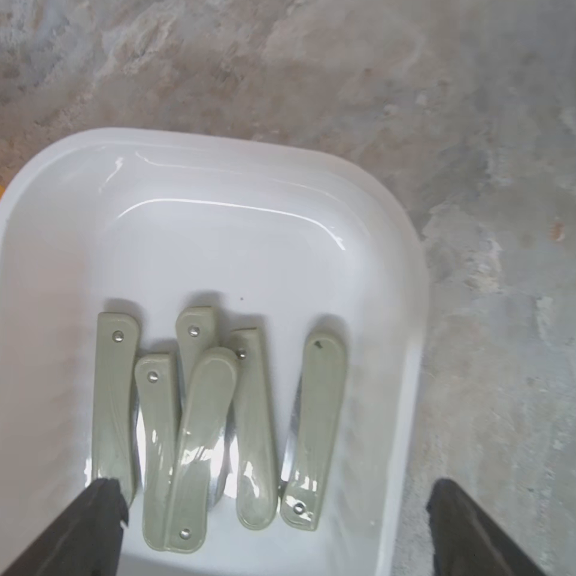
left/right distance from the fingertips to the white storage tub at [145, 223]
(in mm)
69 left
How deep is the white storage tub relative to the fingertips, in the gripper's pointing direction in mm? Number only.
137
